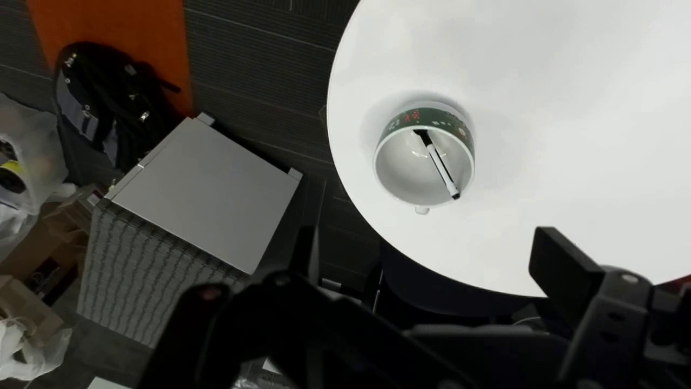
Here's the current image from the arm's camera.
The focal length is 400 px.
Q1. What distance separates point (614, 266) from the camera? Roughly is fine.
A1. Roughly 62 cm.

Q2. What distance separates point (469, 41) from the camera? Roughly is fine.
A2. Roughly 45 cm.

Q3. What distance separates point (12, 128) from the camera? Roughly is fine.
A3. Roughly 174 cm.

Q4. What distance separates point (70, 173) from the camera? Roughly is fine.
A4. Roughly 209 cm.

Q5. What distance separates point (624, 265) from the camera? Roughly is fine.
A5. Roughly 61 cm.

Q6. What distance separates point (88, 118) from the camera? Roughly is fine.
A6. Roughly 159 cm.

